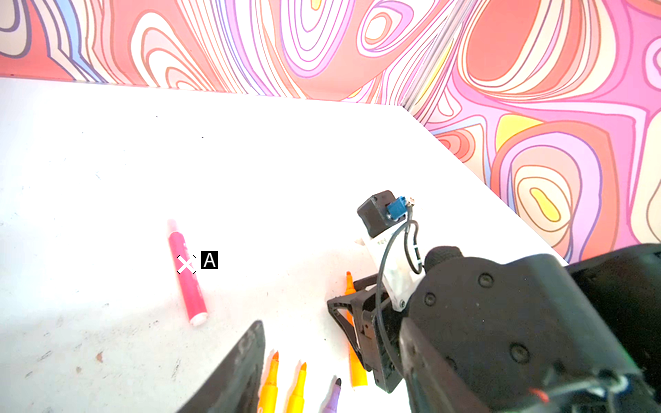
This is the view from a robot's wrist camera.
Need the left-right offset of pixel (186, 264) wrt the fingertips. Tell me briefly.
From here, 0.155 m to the left.
